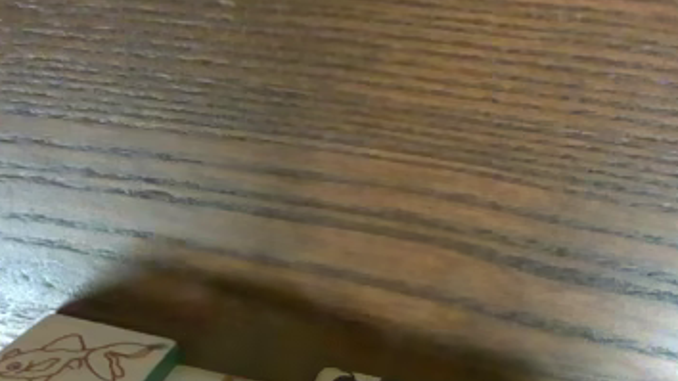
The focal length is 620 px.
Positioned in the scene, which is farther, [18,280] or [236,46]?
[18,280]

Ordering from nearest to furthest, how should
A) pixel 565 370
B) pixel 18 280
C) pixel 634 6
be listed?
pixel 634 6
pixel 565 370
pixel 18 280

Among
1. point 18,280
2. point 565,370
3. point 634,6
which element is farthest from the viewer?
point 18,280

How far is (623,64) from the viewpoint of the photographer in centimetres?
10.3

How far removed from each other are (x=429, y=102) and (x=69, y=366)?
0.087 m

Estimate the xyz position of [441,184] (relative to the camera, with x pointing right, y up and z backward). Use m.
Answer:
(0.019, 0.001, -0.116)

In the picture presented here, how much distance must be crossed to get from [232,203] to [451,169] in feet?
0.144

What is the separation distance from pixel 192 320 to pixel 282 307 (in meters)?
0.021

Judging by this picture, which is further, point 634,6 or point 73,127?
point 73,127

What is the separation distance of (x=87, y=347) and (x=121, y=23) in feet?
0.216

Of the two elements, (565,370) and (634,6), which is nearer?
(634,6)

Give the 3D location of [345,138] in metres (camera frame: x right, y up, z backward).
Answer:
(0.001, 0.010, -0.117)

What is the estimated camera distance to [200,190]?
126mm

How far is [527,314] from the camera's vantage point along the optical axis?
12.0 centimetres

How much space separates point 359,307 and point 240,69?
52mm

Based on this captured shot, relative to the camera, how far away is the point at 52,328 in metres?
0.135

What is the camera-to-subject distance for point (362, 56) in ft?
0.367

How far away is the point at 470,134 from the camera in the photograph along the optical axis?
11.2 centimetres

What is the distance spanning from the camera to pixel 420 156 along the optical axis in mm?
115

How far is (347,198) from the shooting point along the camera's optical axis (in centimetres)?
12.0

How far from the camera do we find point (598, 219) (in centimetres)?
11.1

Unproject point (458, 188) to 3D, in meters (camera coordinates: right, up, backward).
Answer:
(0.022, 0.000, -0.115)
